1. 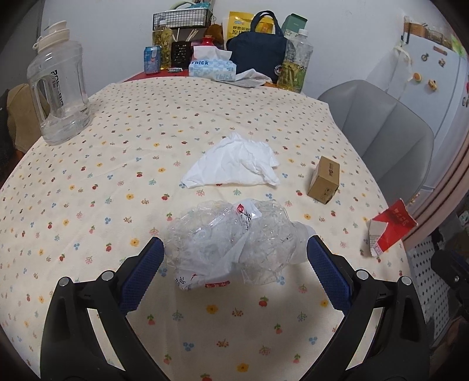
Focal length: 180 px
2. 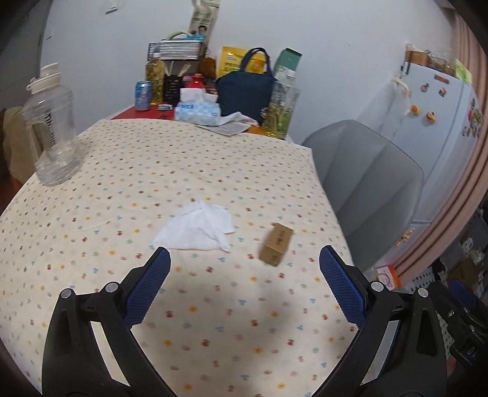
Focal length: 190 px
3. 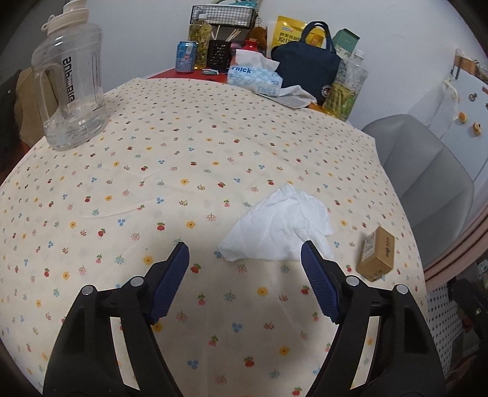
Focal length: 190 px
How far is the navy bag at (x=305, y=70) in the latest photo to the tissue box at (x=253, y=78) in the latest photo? ~0.190 metres
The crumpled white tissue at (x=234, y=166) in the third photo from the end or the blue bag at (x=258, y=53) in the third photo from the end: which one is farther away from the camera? The blue bag, by depth.
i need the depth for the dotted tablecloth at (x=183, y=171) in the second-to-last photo The camera is 0.336 metres from the dotted tablecloth at (x=183, y=171) in the second-to-last photo.
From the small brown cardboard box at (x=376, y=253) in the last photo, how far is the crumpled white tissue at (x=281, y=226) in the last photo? Best guess: 0.096 metres.
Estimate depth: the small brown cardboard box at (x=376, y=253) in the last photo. Looks like 0.132 metres.
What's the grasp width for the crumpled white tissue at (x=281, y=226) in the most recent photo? roughly 0.061 metres
